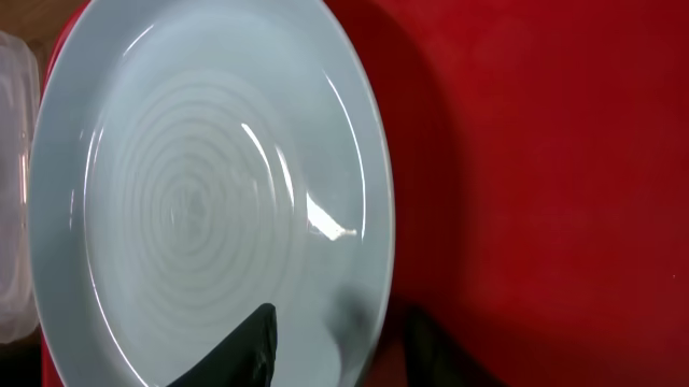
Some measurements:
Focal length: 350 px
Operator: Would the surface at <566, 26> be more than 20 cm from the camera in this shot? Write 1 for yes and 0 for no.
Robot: 0
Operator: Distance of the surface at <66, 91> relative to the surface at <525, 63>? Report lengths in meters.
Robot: 0.18 m
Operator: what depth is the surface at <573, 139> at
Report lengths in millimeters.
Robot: 84 mm
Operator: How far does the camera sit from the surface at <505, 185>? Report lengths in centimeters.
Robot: 9 cm
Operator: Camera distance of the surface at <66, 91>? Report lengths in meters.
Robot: 0.15 m
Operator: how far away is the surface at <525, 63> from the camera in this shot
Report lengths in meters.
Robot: 0.09 m
